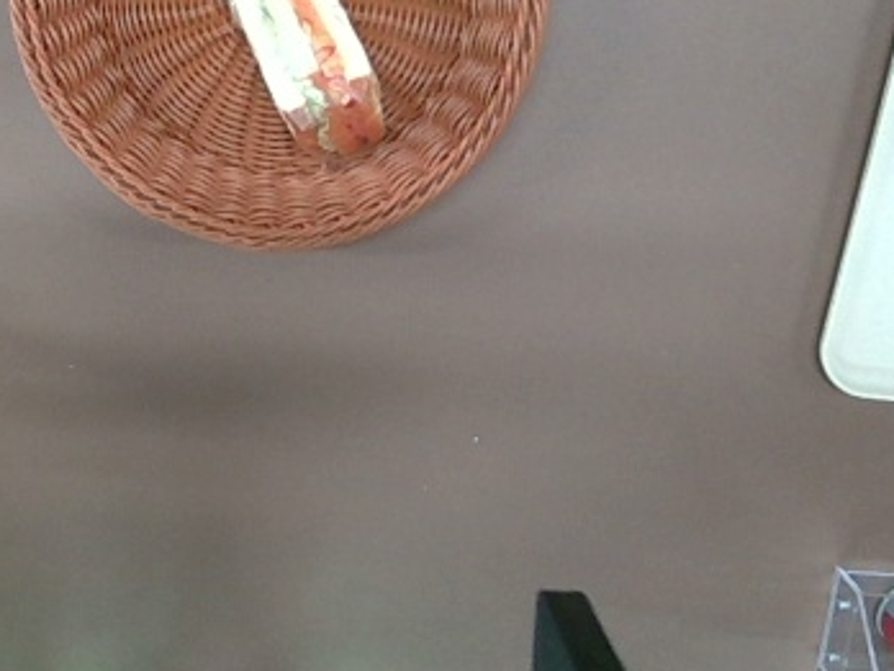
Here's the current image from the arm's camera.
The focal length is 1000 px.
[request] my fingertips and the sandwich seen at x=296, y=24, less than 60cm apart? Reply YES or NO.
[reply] YES.
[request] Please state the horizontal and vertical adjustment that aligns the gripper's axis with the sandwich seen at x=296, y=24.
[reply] Right 0.1cm and up 12.5cm.
